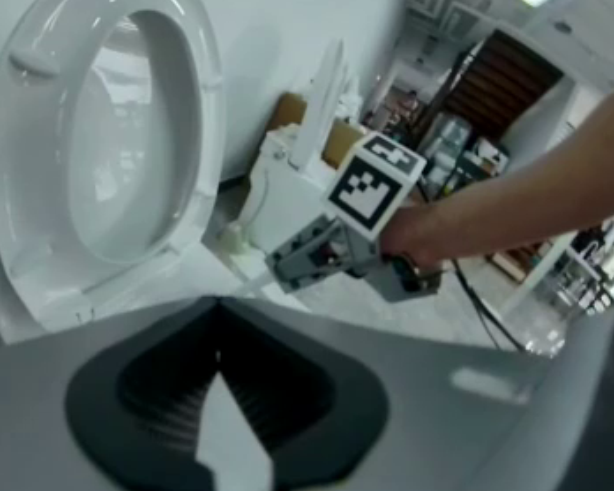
How far is the spot at pixel 433,232 from where the picture was taken?
25 centimetres
From this vantage point, how far off is the spot at pixel 159,75?
26 centimetres
Estimate depth: the brush handle near 244,262.
116 centimetres
how far away is the spot at pixel 235,119 from the camera in this shot
107 centimetres
Looking at this photo, what's the depth of the spot at pixel 13,304?
20 centimetres
How much farther into the scene does the spot at pixel 367,313 lie than the spot at pixel 210,188?
99 centimetres
From this vantage point, how far off is the spot at pixel 276,46?
97 centimetres
